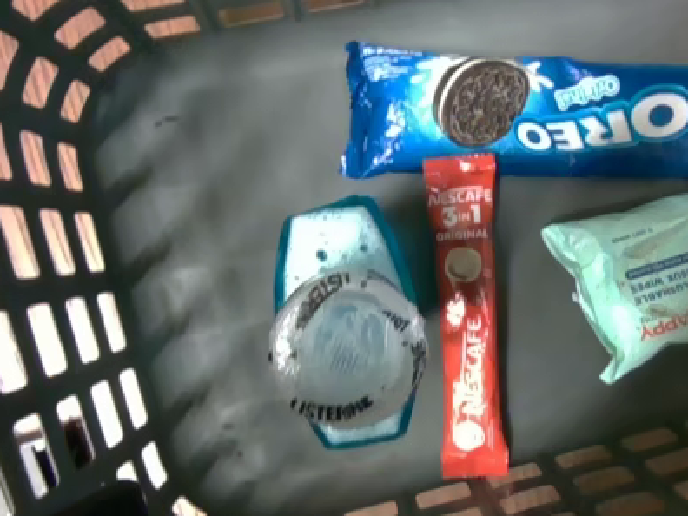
Input: Where should a highlight box go to cover the pale green soft pack at (687, 268), right or left? Format: JSON
Output: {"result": "right"}
Input: To make the pale green soft pack at (687, 268) bump the blue Oreo pack at (572, 119) by a sideways shove, should the shove go rightward or leftward, as the camera sees it? Format: JSON
Output: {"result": "leftward"}
Input: In a list sorted by increasing x-coordinate, would an object exactly at the image centre come before or after the blue Oreo pack at (572, 119)? Format: JSON
Output: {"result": "before"}
